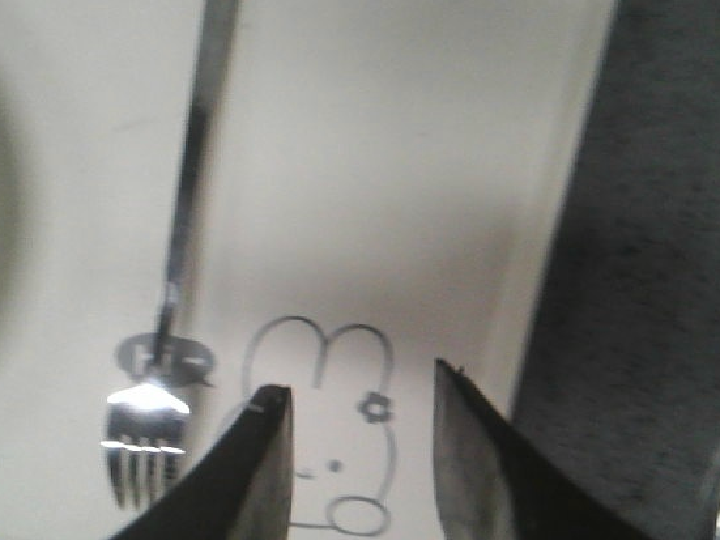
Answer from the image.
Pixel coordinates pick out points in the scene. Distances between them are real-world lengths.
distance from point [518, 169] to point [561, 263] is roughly 3 centimeters
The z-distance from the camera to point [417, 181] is 21 centimeters.
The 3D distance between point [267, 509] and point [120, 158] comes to 15 centimeters.
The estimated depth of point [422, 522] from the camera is 22 centimeters.
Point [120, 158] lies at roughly 20 centimeters from the camera.
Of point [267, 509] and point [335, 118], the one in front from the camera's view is point [267, 509].
